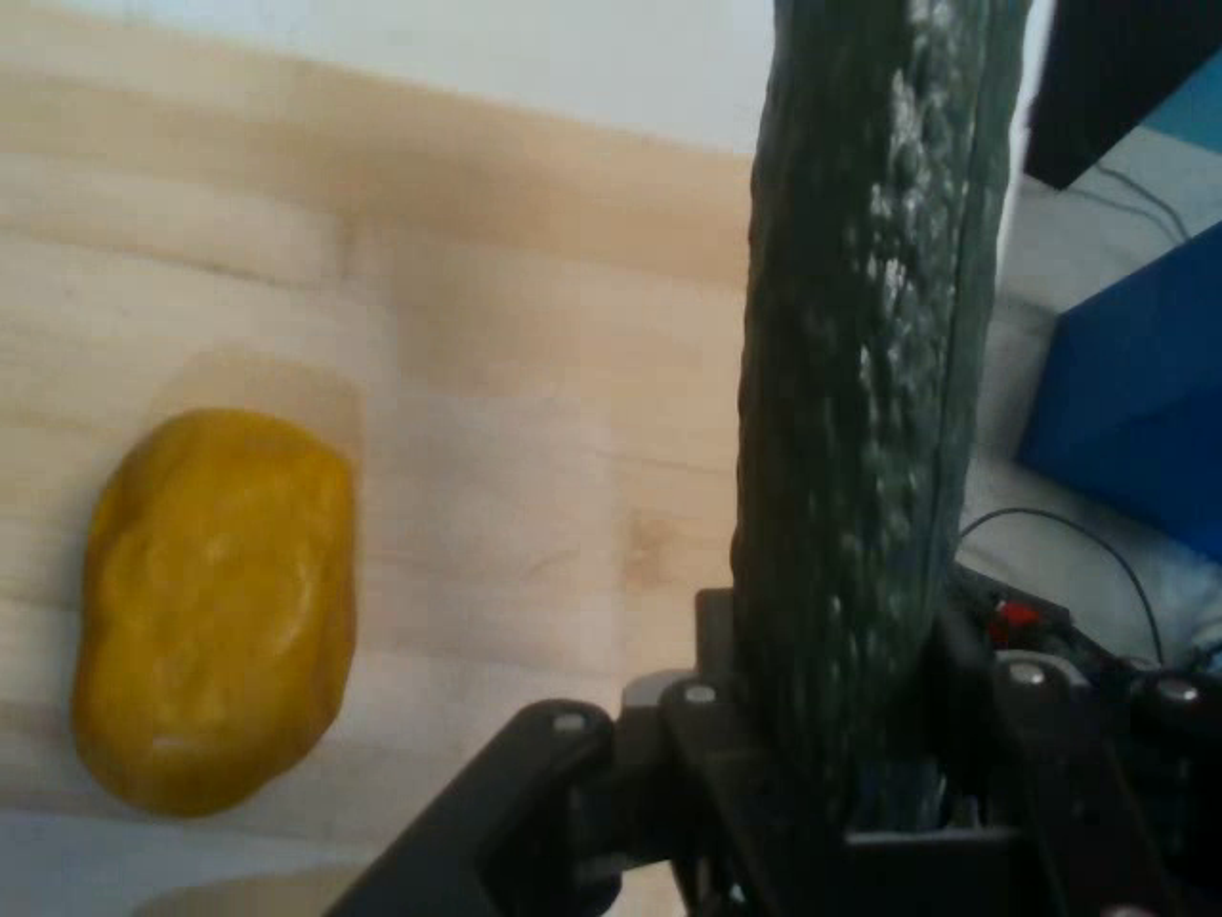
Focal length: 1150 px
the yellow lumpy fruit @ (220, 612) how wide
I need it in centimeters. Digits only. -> 6.1
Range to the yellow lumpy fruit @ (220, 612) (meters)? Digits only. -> 0.256
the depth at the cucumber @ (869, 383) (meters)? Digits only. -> 0.139
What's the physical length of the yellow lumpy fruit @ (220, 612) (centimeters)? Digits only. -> 9.4
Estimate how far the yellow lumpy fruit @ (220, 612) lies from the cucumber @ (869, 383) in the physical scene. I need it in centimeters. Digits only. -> 17.2
